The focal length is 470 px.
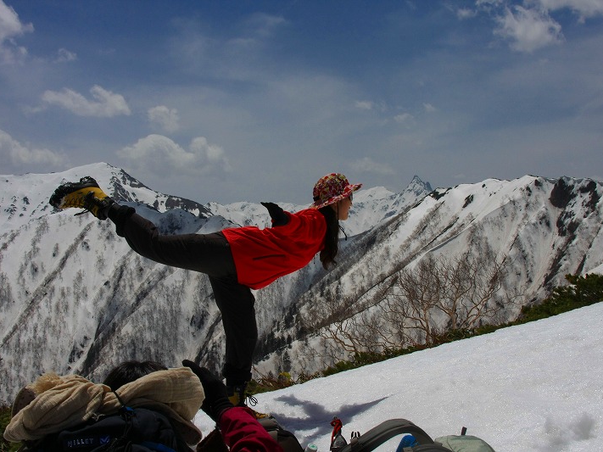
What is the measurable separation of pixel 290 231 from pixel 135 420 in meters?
2.79

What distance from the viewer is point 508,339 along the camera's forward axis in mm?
5610

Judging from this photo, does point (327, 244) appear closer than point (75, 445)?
No

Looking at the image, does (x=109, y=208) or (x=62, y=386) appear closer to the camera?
(x=62, y=386)

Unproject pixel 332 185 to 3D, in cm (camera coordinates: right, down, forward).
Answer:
(34, -45, 517)

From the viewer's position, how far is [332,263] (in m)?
5.40

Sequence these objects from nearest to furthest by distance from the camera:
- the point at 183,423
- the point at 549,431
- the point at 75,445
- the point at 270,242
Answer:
the point at 75,445
the point at 183,423
the point at 549,431
the point at 270,242

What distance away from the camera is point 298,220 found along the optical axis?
484 centimetres

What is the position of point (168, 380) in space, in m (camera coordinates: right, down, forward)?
(-0.66, 0.77, 2.34)

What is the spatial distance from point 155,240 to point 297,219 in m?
1.41

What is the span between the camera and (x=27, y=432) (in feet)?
6.57

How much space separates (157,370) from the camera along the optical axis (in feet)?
8.78

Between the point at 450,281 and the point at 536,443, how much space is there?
45.1 feet

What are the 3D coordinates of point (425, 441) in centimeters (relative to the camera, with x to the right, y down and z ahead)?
(69, 120, 261)

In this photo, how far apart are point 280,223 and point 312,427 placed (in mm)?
1971

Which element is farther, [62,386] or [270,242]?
[270,242]

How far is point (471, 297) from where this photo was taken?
52.8ft

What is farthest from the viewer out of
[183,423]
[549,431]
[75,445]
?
[549,431]

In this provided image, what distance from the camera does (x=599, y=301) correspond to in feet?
28.3

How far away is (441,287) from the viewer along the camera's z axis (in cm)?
1735

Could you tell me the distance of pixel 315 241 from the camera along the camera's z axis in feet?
16.3

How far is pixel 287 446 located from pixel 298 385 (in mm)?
3498

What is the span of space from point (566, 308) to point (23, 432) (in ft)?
29.5
